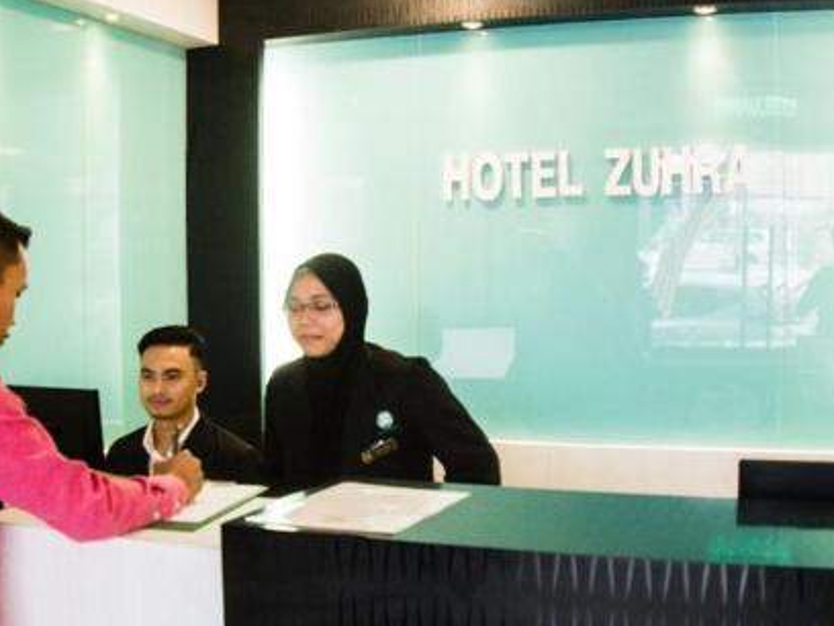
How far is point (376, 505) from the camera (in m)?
1.779
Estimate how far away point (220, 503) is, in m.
2.049
